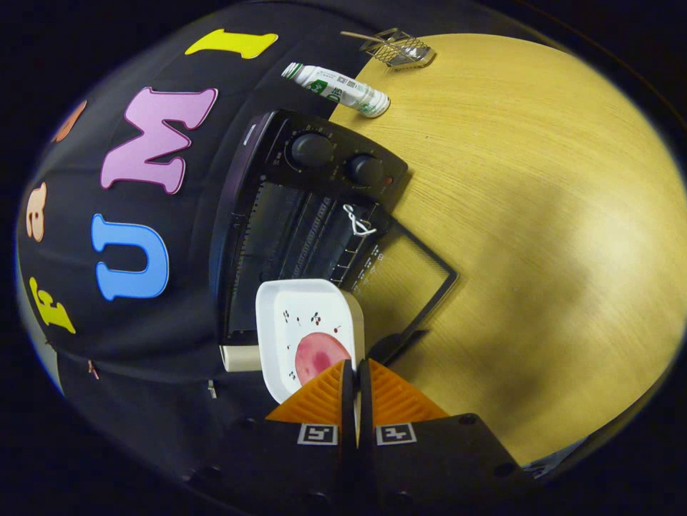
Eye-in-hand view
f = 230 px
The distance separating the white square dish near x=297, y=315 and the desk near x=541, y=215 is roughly 9.8 in.
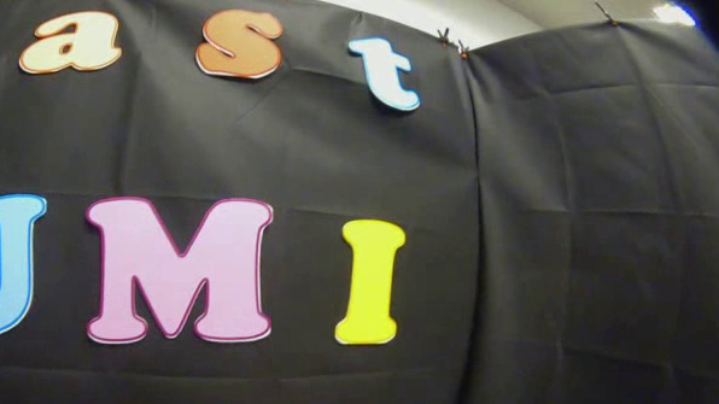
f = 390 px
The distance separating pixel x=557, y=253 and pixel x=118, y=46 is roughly 46.7 in.
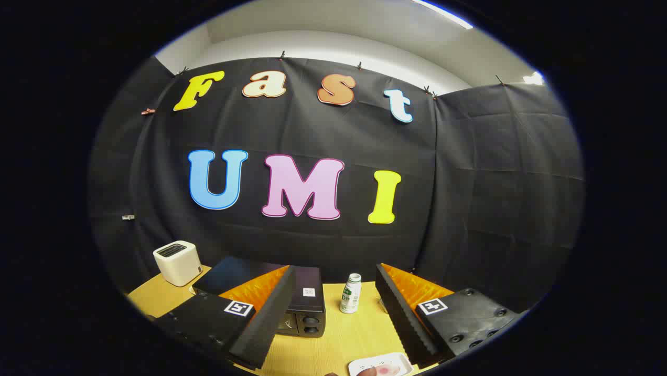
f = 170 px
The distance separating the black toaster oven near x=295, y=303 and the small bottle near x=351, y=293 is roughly 8.0 in.
